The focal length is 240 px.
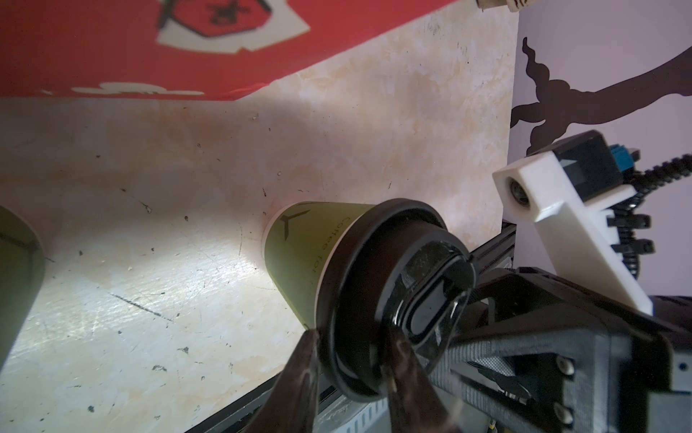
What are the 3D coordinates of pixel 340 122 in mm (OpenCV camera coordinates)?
(-8, -69, 212)

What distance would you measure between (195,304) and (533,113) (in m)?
0.625

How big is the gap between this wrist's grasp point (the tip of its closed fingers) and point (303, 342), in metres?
0.020

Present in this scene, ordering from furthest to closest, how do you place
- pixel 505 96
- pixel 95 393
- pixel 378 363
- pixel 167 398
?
1. pixel 505 96
2. pixel 167 398
3. pixel 95 393
4. pixel 378 363

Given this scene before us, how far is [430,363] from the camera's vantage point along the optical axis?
0.115 metres

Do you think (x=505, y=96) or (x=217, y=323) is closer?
(x=217, y=323)

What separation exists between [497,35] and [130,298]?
0.524 metres

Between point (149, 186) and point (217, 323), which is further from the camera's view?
point (217, 323)

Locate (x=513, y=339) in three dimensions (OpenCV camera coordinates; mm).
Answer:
(79, 60, 117)

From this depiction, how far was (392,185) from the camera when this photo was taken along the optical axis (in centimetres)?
26.6

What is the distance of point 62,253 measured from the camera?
0.389 feet

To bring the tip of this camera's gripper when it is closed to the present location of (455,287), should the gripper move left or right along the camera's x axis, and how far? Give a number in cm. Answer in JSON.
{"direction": "right", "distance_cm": 5.1}

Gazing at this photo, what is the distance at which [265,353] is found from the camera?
0.195 meters

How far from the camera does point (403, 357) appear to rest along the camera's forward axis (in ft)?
0.248

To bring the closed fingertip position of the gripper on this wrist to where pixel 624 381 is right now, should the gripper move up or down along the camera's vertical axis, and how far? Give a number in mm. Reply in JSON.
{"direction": "down", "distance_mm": 20}

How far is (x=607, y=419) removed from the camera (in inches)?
4.11

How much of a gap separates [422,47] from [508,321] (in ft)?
0.862

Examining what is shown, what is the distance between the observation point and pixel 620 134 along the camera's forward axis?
0.405m

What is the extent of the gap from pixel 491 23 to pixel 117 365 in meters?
0.535

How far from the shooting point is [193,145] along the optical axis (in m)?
0.146

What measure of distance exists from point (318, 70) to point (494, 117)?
13.71 inches

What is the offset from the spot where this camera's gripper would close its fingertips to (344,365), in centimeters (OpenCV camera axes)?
(-0.2, 0.9, 0.3)

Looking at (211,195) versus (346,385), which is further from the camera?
(211,195)

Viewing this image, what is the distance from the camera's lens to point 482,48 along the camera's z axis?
0.353m

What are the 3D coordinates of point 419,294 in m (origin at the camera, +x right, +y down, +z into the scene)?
(0.028, 0.034, 0.099)

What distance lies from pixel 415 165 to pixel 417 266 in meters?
0.206

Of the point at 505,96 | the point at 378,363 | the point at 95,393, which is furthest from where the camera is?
the point at 505,96
